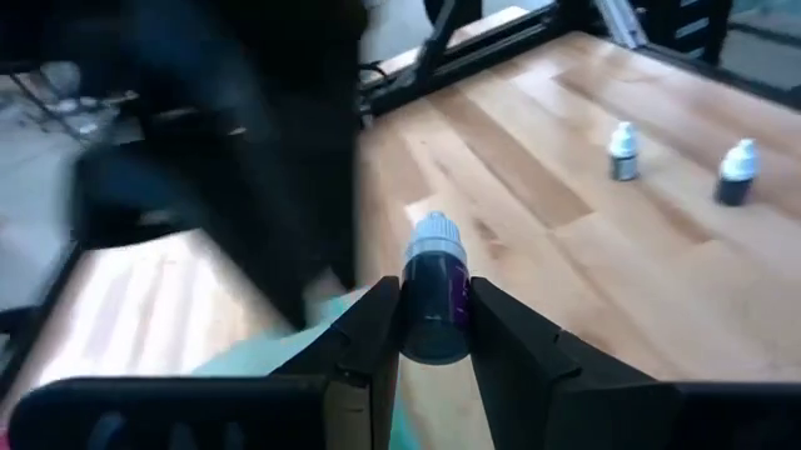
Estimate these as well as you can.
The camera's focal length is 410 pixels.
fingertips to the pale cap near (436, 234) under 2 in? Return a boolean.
True
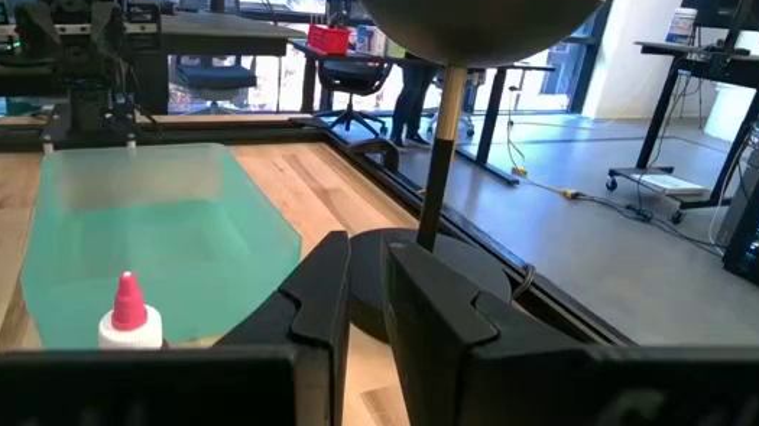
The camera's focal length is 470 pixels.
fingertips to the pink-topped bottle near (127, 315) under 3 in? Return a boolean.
False
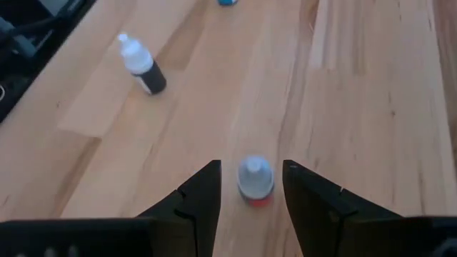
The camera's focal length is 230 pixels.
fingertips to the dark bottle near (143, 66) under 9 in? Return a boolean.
True
